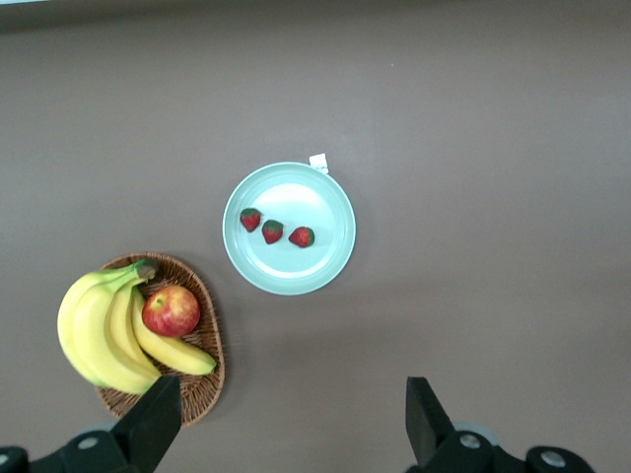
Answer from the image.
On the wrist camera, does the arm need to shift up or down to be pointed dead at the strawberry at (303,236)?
The answer is up.

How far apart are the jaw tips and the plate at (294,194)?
Around 0.442m, I'd say.

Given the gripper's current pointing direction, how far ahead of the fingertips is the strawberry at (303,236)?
0.405m or so.

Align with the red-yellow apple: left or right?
The answer is left.

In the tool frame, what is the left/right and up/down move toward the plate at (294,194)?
The gripper should go 0.028m to the left and 0.095m up.

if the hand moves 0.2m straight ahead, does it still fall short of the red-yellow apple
Yes

